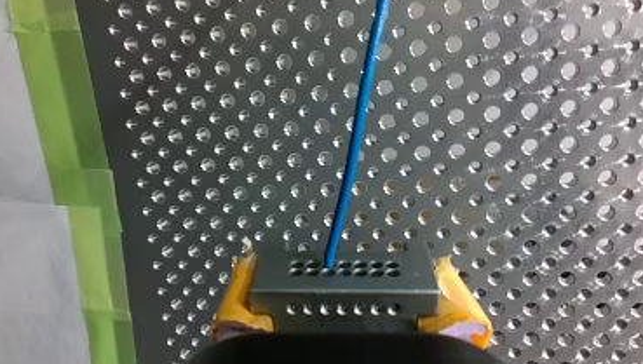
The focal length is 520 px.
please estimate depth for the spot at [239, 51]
The spot at [239, 51] has a depth from the camera of 329mm.
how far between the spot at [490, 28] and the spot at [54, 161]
The spot at [490, 28] and the spot at [54, 161] sit about 302mm from each other.
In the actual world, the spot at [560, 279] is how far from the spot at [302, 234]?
Measured in 3D, the distance from the spot at [560, 279] to the spot at [302, 234] is 161mm.
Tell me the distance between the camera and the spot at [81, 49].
The range from the camera to the spot at [81, 49] is 353mm.
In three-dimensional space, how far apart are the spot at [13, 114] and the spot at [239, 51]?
The distance from the spot at [13, 114] to the spot at [239, 51] is 176mm.
